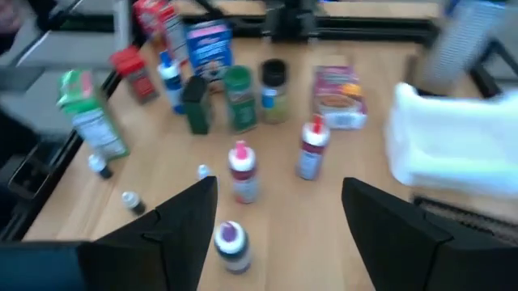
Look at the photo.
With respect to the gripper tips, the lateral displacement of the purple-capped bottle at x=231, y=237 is 4 cm to the left.
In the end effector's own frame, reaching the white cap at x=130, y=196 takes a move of 18 cm to the left, 13 cm down and 20 cm forward.
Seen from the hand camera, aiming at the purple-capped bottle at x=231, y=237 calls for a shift down.
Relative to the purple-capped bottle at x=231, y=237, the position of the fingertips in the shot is higher.
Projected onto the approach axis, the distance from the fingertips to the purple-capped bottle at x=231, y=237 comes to 10 cm.
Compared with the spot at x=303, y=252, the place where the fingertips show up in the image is higher.
